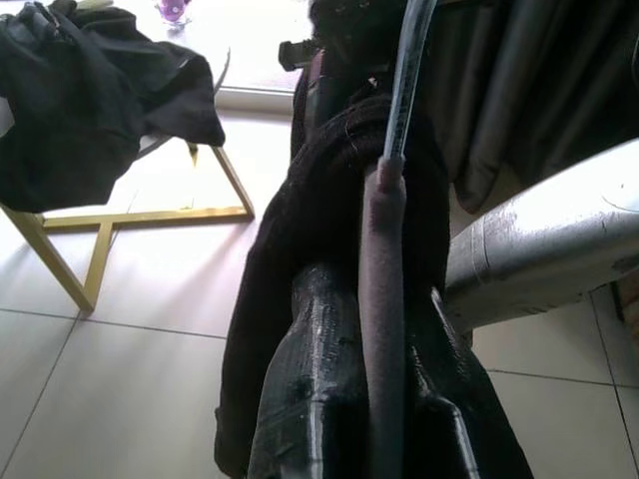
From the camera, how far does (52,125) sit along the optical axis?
0.460 meters

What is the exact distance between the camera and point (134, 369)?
838mm

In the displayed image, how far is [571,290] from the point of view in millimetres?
289

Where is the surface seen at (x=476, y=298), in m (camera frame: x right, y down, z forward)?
(0.138, 0.048, 0.345)

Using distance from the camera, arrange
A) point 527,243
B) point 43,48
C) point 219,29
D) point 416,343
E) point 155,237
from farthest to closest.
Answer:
point 155,237 > point 219,29 > point 43,48 > point 527,243 > point 416,343

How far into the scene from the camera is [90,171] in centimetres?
46.9

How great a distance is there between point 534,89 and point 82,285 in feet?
3.614

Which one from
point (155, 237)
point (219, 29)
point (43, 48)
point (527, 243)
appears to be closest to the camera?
point (527, 243)

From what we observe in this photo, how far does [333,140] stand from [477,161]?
95.9 cm

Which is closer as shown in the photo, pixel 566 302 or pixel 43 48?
pixel 566 302

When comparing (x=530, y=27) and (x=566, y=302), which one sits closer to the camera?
(x=566, y=302)

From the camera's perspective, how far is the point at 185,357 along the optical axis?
844mm

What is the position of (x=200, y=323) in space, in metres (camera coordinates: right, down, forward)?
(-0.261, 0.175, 0.873)

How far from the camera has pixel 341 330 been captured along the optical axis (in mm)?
65

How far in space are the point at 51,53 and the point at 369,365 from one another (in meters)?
0.587

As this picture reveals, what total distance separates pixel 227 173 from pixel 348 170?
2.800 ft

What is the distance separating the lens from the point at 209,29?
707 millimetres

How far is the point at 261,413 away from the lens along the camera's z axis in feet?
0.206

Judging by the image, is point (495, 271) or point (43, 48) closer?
point (495, 271)

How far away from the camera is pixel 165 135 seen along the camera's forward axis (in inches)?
21.51

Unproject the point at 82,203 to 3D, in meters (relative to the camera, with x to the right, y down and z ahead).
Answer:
(-0.285, -0.050, 0.473)

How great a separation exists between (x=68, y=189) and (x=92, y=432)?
583mm

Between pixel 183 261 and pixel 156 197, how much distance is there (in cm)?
22.9
